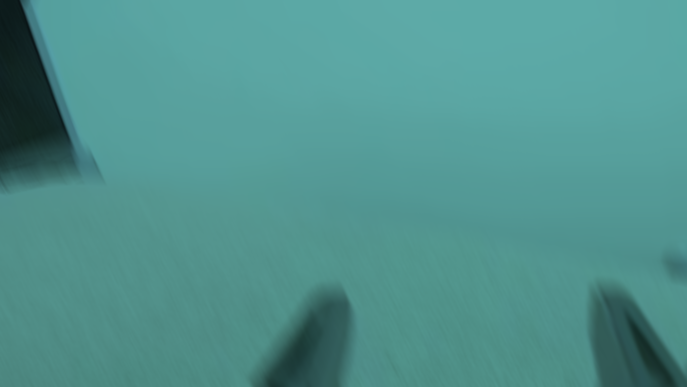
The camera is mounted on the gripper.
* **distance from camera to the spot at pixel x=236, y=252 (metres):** 0.410
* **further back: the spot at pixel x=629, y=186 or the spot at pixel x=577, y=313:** spot at pixel x=629, y=186
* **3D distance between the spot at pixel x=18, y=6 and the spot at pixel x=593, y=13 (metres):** 1.703
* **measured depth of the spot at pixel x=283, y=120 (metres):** 0.832
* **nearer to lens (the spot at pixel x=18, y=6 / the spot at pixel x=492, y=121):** spot at pixel x=492, y=121
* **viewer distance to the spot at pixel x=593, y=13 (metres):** 0.552
